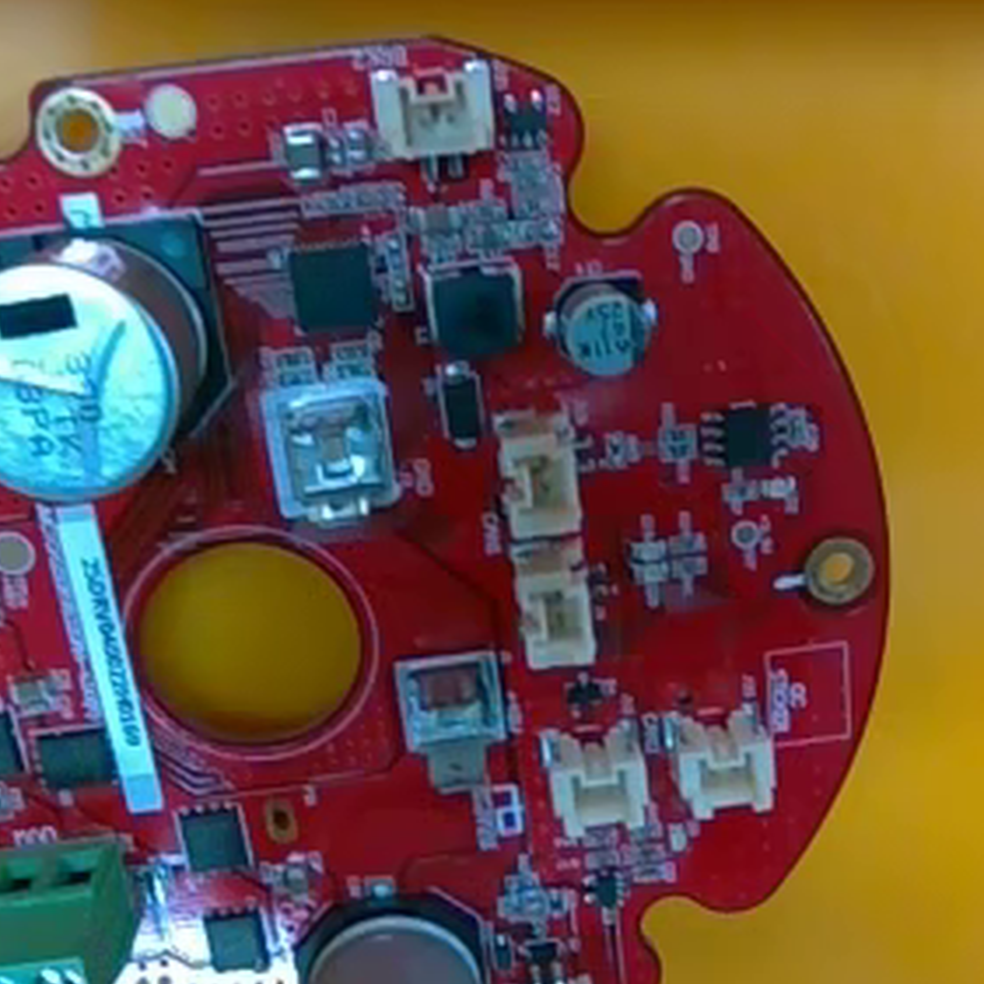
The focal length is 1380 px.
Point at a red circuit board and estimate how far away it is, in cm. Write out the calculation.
Position in the image: (726, 604)
Edges: (279, 59), (373, 897)
Span in the image = sqrt((373 - 279)^2 + (897 - 59)^2) = 843 px
Actual span ≈ 7.2 cm
Distance = focal length * actual span / span in the image = 1380 * 7.2 / 843 = 11.8 cm
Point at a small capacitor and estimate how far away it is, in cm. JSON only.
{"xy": [604, 330], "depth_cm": 10.3}
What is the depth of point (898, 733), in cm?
14.4
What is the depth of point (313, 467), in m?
0.11
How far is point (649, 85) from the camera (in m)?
0.12
